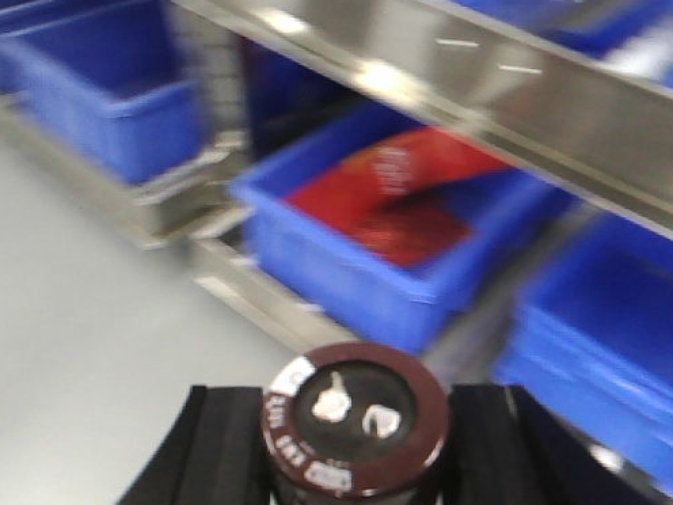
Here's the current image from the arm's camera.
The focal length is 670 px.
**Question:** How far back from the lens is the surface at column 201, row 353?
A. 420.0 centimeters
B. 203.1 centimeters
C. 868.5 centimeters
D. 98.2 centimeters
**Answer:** D. 98.2 centimeters

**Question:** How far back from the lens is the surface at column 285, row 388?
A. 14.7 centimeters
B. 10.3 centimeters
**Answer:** B. 10.3 centimeters

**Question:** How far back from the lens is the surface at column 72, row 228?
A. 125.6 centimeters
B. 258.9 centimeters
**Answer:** A. 125.6 centimeters

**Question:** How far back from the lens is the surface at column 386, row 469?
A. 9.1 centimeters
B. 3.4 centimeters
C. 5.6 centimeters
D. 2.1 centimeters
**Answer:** A. 9.1 centimeters

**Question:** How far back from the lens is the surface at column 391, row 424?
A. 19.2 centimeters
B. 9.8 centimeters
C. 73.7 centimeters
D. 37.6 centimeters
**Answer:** B. 9.8 centimeters

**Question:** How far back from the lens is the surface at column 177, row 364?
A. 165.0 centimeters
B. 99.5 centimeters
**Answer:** B. 99.5 centimeters

